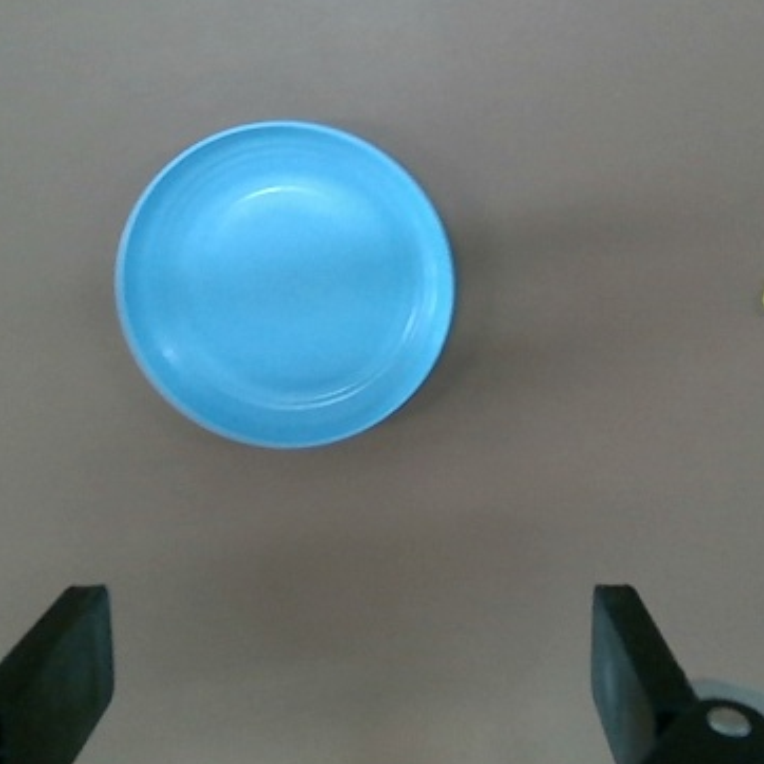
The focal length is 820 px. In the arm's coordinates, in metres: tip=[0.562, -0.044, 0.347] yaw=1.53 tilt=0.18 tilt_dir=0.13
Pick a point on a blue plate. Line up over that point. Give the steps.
Blue plate: pixel (288, 288)
Going straight down, the gripper lands at: (370, 250)
Error right in the image ≈ -0.050 m
Error up in the image ≈ -0.022 m
Image right, in the arm's axes = (cos(yaw), sin(yaw)) = (cos(1.53), sin(1.53)) = (0.041, 0.999)
Image up, in the arm's axes = (-sin(yaw), cos(yaw)) = (-0.999, 0.041)
Move = error right × image right + error up × image up = -0.050 × (0.041, 0.999) + (-0.022) × (-0.999, 0.041) = (0.020, -0.051) m
Target = tip + move = (0.562, -0.044) + (0.020, -0.051) = (0.582, -0.095) m
Distance to move = √(0.020² + (-0.051)²) = 0.055 m
Lined up already (within 0.02 m)? 0.055 ≥ 0.02, so no
